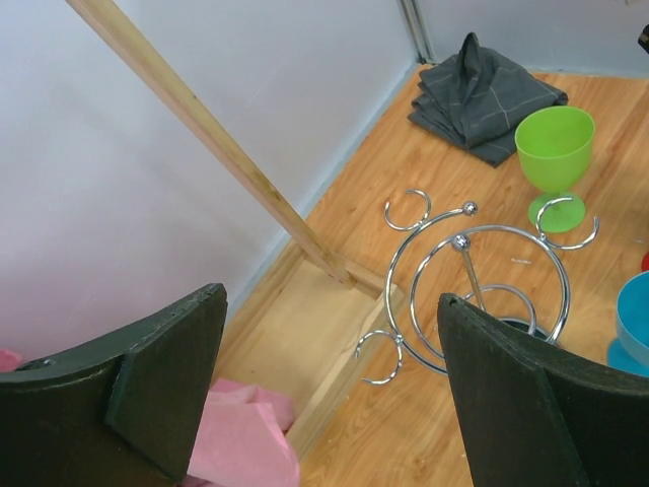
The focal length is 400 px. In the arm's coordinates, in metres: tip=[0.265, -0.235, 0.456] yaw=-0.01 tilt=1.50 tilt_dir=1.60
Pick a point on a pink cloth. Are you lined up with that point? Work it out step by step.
Pink cloth: at (241, 448)
Spot straight below the gripper: (496, 458)
Error right in the picture ≈ -0.188 m
Error up in the picture ≈ -0.016 m, after correcting for the viewing angle (in raw pixels, the point is above the landing spot)
Picture right, in the arm's axes = (cos(yaw), sin(yaw)) = (cos(-0.01), sin(-0.01)) = (1.000, -0.010)
Picture up, in the arm's axes = (-sin(yaw), cos(yaw)) = (0.010, 1.000)
Move = error right × picture right + error up × picture up = -0.188 × (1.000, -0.010) + (-0.016) × (0.010, 1.000) = (-0.188, -0.014) m
New position = tip + move = (0.265, -0.235) + (-0.188, -0.014) = (0.077, -0.249) m
Distance to move = √((-0.188)² + (-0.014)²) = 0.189 m
Lined up (within 0.02 m)? 0.189 ≥ 0.02, so no
